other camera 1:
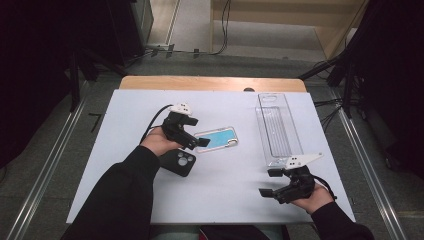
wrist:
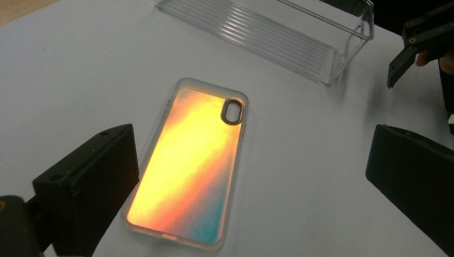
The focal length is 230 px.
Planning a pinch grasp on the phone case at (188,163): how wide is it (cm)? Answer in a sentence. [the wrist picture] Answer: To grasp the phone case at (188,163), the gripper must open about 7.5 centimeters.
